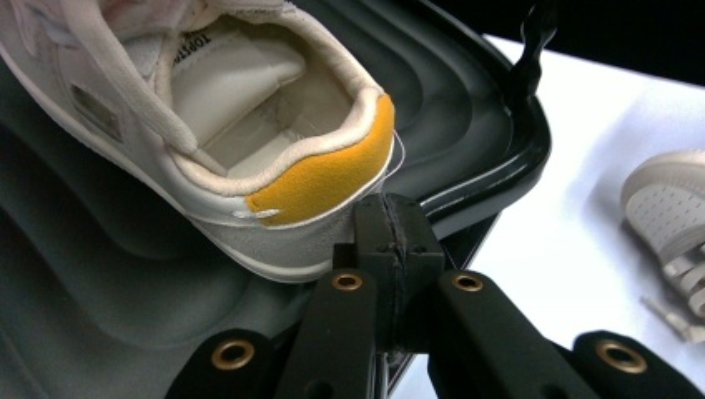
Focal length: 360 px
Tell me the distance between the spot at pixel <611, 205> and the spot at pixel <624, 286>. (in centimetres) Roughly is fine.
about 7 cm
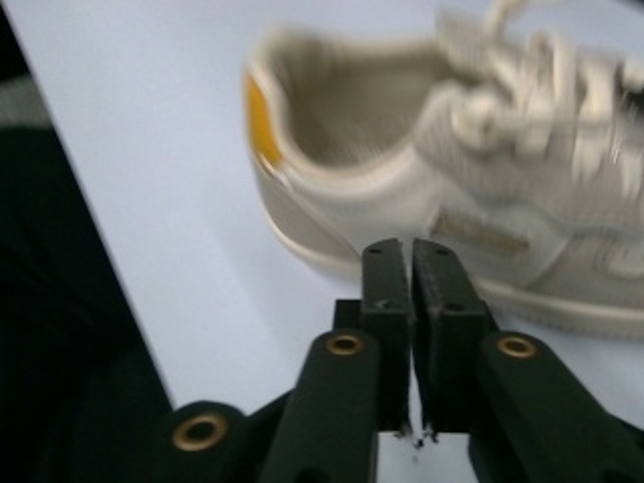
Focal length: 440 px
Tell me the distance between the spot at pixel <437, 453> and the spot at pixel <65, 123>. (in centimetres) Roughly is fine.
about 25 cm
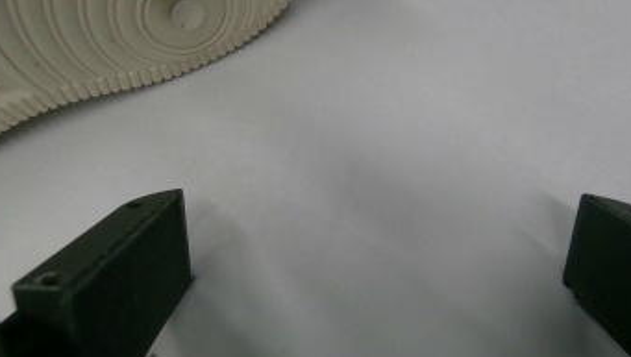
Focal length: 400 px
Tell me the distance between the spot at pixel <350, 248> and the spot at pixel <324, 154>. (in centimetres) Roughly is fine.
about 3 cm
